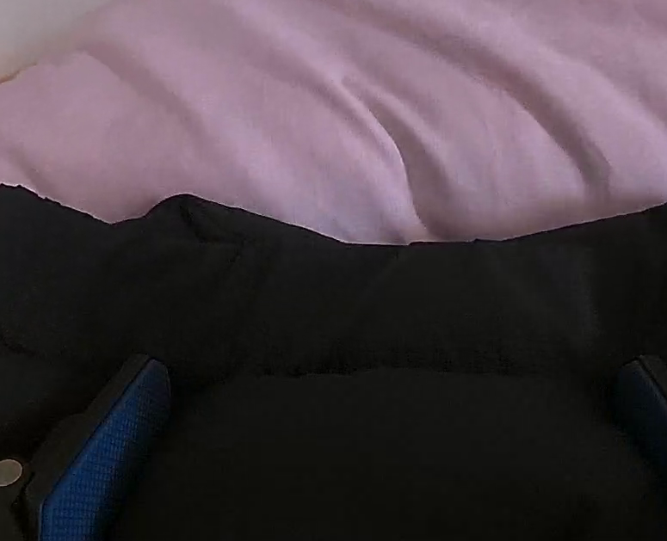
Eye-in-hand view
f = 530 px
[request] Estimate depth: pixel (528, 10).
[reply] That's 14.2 cm.
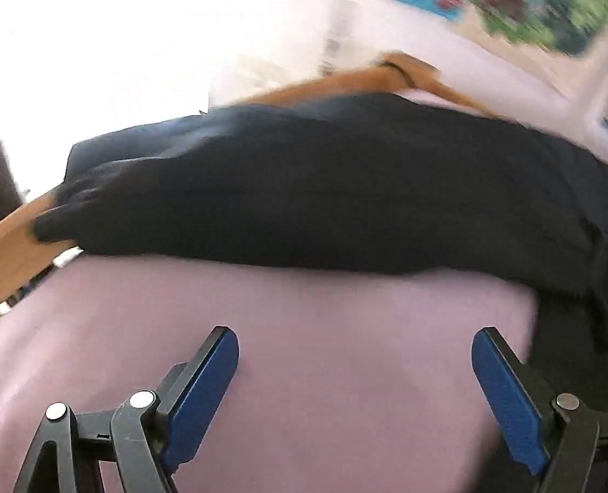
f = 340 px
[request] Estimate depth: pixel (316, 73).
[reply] That's 70.4 cm.
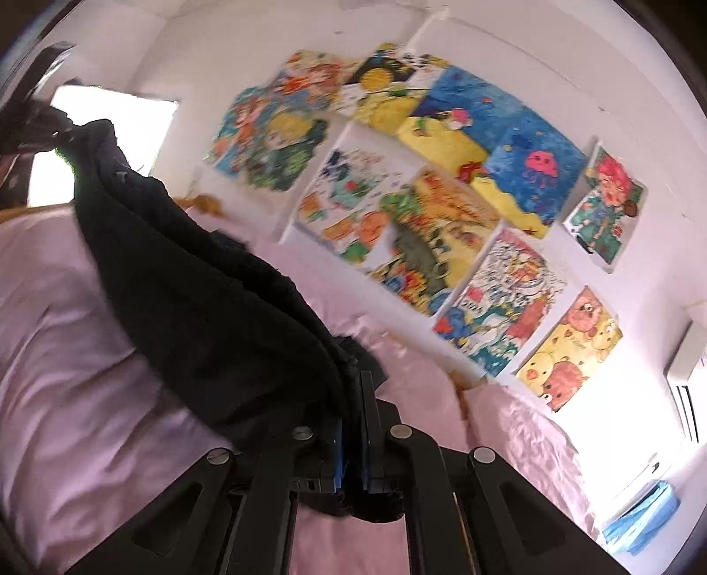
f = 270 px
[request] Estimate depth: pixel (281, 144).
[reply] That's 76.1 cm.
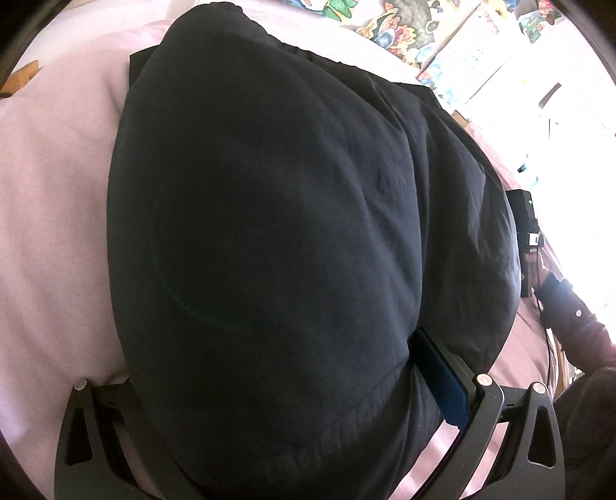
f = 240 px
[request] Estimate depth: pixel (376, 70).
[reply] That's 40.9 cm.
